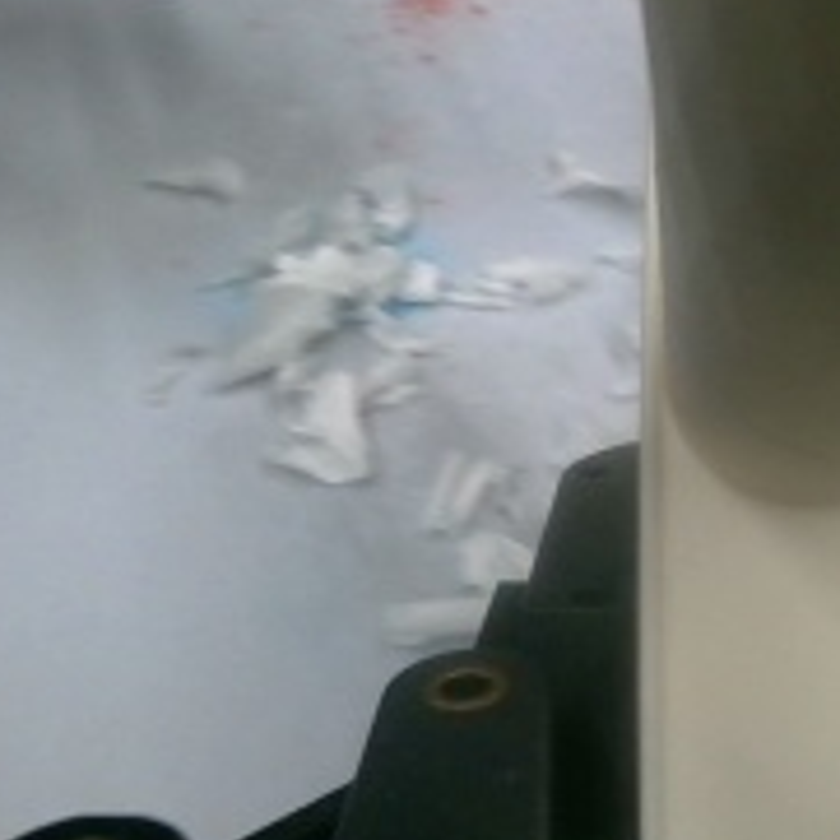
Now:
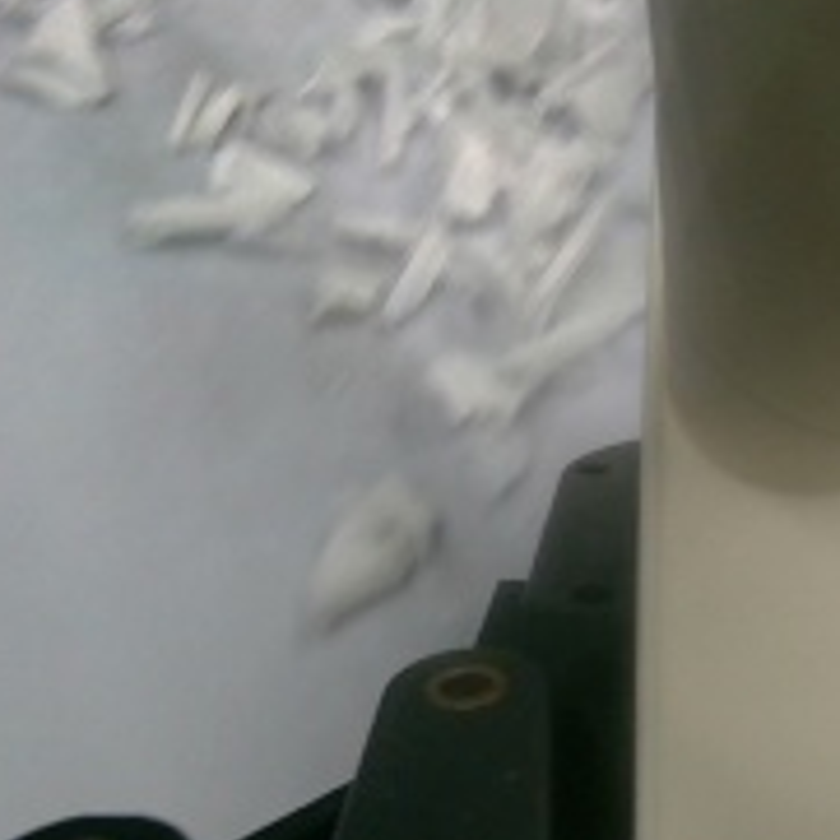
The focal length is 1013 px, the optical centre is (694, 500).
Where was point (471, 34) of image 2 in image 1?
hidden
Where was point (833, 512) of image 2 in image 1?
moved
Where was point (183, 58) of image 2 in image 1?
[437, 425]
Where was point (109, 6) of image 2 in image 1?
[371, 372]
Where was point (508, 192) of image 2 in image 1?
hidden
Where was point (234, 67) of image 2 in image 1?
[485, 434]
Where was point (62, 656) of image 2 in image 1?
out of view
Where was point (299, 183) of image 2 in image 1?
hidden
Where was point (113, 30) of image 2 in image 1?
[374, 397]
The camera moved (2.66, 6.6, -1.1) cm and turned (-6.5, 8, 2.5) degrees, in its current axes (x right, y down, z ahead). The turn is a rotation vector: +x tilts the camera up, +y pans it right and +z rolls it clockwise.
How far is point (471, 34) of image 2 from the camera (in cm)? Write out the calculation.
Same point in image 1: hidden, so can't triangulate
Depth ≈ 26.8 cm
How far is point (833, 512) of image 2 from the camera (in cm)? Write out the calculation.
Same point in image 1: it moved, so can't triangulate
Depth ≈ 8.8 cm
